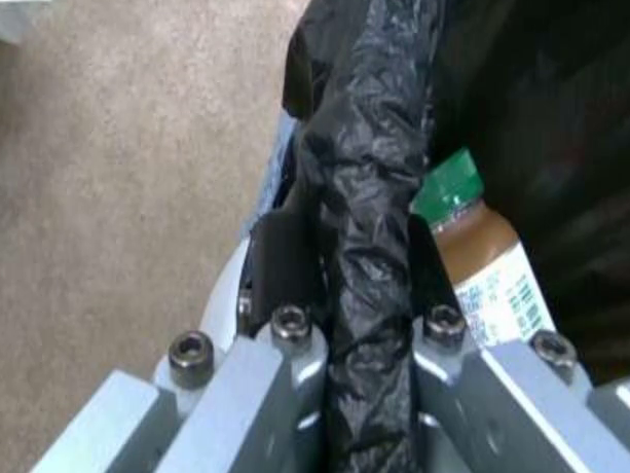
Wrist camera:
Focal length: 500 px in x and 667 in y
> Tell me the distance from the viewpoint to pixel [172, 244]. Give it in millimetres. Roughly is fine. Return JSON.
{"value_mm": 538}
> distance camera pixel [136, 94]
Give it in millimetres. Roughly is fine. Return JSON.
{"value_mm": 581}
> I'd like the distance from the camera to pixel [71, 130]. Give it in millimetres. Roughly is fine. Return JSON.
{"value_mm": 531}
